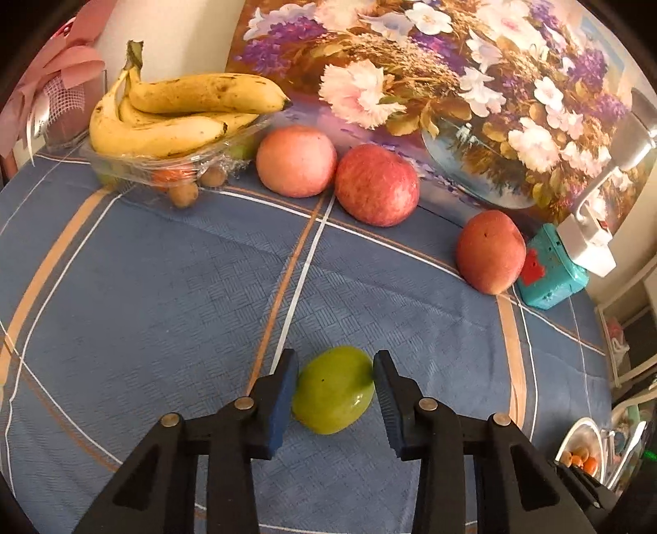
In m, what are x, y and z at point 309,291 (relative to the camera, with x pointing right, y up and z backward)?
(-0.015, -0.002, -0.167)

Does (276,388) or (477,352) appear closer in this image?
(276,388)

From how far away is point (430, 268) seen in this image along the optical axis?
0.213 meters

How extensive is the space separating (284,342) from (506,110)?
29.9cm

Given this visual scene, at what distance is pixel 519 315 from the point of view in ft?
0.723

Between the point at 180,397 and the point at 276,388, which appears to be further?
the point at 180,397

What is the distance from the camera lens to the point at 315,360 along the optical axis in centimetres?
12.7

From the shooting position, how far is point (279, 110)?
0.156 metres

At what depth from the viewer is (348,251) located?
19.6cm

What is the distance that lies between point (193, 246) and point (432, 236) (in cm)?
22.1

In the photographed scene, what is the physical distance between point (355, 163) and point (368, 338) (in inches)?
5.52

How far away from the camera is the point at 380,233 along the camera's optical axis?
22.0cm

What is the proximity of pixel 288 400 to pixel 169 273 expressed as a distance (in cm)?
12.3

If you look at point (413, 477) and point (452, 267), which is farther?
point (452, 267)

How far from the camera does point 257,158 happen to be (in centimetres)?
19.0

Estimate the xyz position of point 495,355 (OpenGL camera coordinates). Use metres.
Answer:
(0.142, -0.058, -0.180)

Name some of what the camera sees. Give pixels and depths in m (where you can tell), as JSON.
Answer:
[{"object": "clear plastic tray", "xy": [164, 169]}, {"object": "small green fruit", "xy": [334, 390], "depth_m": 0.112}, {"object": "flower painting", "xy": [411, 62]}]

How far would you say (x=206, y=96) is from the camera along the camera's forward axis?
138mm
